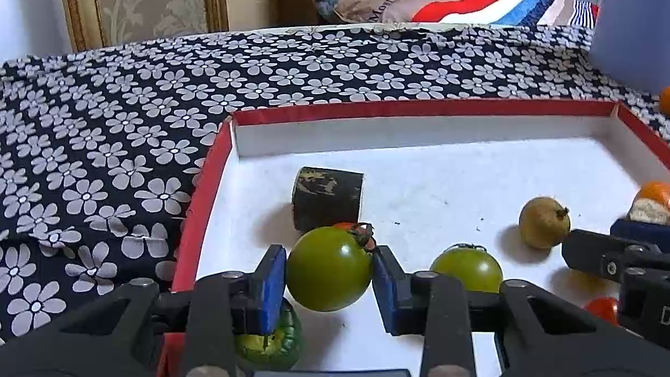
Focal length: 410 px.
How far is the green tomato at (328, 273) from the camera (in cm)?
15.0
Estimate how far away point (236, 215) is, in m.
0.230
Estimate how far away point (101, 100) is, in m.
0.379
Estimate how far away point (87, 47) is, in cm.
73.1
